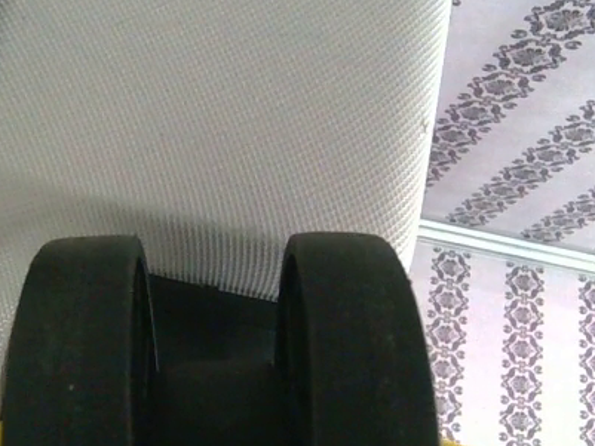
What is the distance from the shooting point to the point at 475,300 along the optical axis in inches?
41.82

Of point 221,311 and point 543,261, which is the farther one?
point 543,261

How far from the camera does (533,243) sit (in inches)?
43.29

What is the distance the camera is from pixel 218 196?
0.119 m

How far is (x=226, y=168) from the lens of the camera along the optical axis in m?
0.121

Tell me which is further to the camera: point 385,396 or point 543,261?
point 543,261

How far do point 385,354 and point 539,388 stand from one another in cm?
110.9

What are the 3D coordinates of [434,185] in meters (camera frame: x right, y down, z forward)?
(0.207, -0.057, 0.934)

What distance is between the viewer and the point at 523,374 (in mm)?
1055

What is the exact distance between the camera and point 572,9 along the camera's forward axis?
22.66 inches

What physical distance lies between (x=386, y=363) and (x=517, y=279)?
1110 millimetres

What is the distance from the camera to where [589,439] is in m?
1.070

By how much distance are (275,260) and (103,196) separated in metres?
0.038

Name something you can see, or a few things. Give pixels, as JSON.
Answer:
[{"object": "white shell", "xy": [202, 62]}, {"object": "black twin caster wheel", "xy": [76, 403]}]

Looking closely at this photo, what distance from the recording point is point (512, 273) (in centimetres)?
110.3

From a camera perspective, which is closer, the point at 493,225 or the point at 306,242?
the point at 306,242

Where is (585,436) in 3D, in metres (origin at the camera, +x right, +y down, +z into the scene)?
(0.493, 0.370, 1.069)

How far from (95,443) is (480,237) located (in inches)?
42.15
